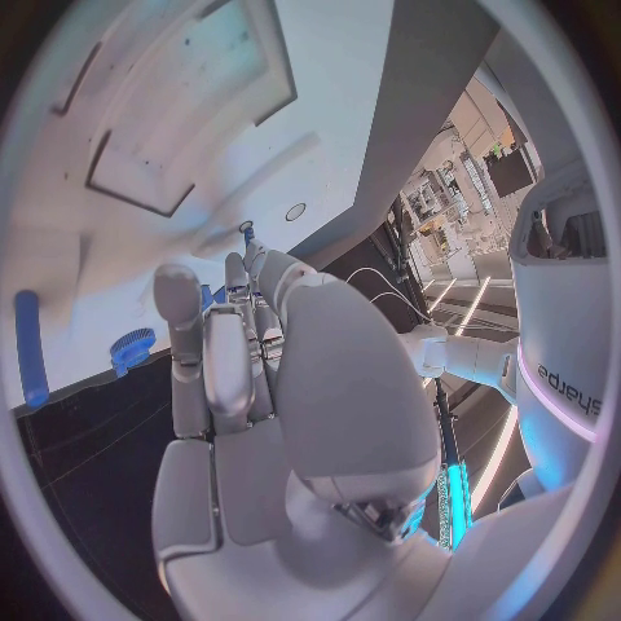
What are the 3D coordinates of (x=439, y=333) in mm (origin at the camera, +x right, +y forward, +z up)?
(366, 391, -50)

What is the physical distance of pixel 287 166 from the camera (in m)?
0.102

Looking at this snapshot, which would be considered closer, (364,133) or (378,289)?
(364,133)

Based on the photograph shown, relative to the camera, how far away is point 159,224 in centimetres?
7.6

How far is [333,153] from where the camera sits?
118mm

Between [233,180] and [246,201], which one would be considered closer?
[233,180]

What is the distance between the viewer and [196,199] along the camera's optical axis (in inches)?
3.20

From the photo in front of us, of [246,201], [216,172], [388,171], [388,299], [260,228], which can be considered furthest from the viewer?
[388,299]

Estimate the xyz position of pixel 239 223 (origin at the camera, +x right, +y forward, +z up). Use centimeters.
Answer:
(-5.1, 12.6, 5.5)

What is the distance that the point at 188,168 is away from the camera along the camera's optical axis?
4.9 cm

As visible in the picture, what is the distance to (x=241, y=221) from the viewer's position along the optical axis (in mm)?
125

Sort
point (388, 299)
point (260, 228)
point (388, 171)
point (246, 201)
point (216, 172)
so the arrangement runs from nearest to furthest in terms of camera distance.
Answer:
point (216, 172) → point (246, 201) → point (260, 228) → point (388, 171) → point (388, 299)

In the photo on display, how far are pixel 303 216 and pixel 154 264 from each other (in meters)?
0.151

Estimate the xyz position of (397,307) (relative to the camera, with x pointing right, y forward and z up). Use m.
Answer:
(0.382, 0.657, 0.009)

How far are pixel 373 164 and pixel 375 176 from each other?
0.121 ft

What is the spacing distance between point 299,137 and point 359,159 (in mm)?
89

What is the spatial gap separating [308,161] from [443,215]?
3.566m

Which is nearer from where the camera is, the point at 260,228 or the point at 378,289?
the point at 260,228

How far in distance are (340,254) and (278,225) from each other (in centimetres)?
49.5

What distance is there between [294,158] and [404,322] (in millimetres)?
699

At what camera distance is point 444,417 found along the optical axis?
1.631 feet

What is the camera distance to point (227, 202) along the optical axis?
0.323 ft

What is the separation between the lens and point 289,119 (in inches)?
2.80
